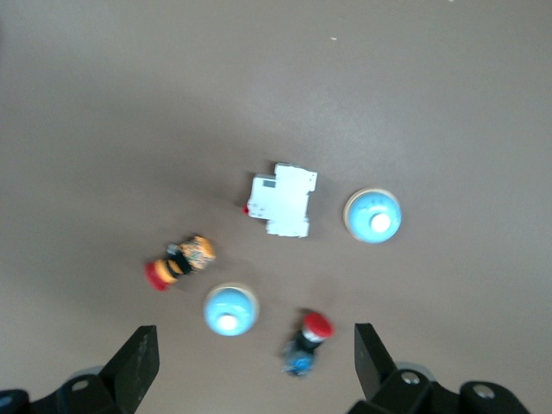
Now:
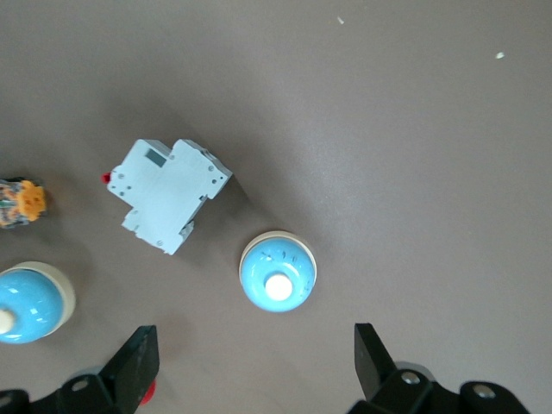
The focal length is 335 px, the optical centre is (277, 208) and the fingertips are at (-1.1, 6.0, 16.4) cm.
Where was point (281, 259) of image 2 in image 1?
[373, 206]
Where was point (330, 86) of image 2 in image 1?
[347, 82]
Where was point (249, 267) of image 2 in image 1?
[355, 221]
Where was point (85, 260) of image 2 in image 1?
[251, 269]
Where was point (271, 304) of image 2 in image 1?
[380, 236]
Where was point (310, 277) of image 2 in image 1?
[396, 207]
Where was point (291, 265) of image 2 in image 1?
[381, 206]
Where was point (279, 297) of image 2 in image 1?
[384, 229]
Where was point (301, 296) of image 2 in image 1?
[397, 221]
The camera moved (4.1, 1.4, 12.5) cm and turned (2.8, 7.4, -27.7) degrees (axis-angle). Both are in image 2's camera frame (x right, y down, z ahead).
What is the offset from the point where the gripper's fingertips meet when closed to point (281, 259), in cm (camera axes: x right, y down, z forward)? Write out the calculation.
In image 1: (373, 206)
Lens distortion: small
Without the rotation = (373, 206) rotated by (-2.8, -7.4, 27.7) degrees = (316, 255)
Shift in x = 316 − 281 = 35 px
Pixels from centre = 316 − 277 = 39 px
Depth = (focal length × move right − pixels from centre × move ahead) / shift = (335 × 4.1 − 39 × 12.5) / 35 = (1373.5 − 487.5) / 35 = 886 / 35 = 25.3 cm
Right of the camera = (x − centre x) × depth / focal length = (281 − 277) × 25.3 / 335 = 0.3 cm
Down from the camera = (y − centre y) × depth / focal length = (259 − 208) × 25.3 / 335 = 3.9 cm
From the fingertips = (right, down, depth) − fingertips = (0.3, 3.9, 25.3) − (-1.1, 6.0, 16.4) = (1.4, -2.1, 8.9) cm
If I closed now, would that point be between the fingertips? no
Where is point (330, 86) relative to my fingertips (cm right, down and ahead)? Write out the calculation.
In image 1: (347, 82)
Lens distortion: small
Without the rotation = (347, 82) rotated by (-2.8, -7.4, 27.7) degrees = (348, 138)
Shift in y = 138 − 86 = 52 px
Pixels from centre = 138 − 208 = -70 px
Depth = (focal length × move down − pixels from centre × move ahead) / shift = (335 × 1.4 − (-70) × 12.5) / 52 = (469 − (-875)) / 52 = 1344 / 52 = 25.8 cm
Right of the camera = (x − centre x) × depth / focal length = (330 − 277) × 25.8 / 335 = 4.1 cm
Down from the camera = (y − centre y) × depth / focal length = (86 − 208) × 25.8 / 335 = -9.4 cm
From the fingertips = (right, down, depth) − fingertips = (4.1, -9.4, 25.8) − (-1.1, 6.0, 16.4) = (5.2, -15.4, 9.4) cm
If I closed now, would that point be between the fingertips? no
